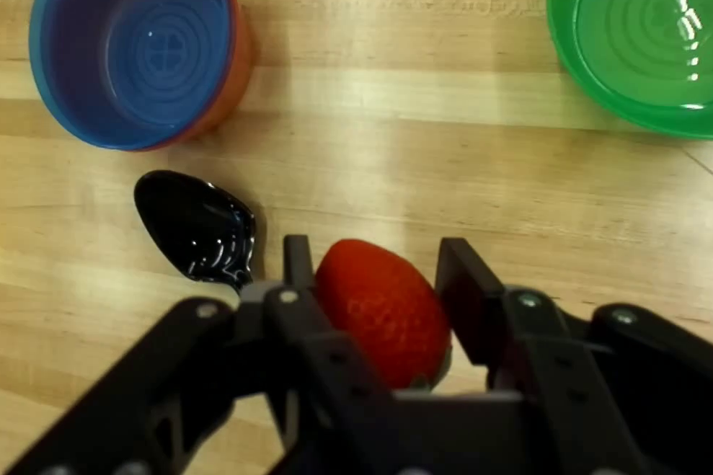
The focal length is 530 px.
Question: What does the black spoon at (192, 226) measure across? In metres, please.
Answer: 0.067 metres

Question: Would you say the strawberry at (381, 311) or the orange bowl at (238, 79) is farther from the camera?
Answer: The orange bowl

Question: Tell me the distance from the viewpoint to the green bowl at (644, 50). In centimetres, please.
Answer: 24.3 centimetres

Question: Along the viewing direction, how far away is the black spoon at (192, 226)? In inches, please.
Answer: 11.8 inches

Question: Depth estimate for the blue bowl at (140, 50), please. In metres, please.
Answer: 0.314 metres

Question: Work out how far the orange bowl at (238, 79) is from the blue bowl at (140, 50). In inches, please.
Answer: 2.8 inches

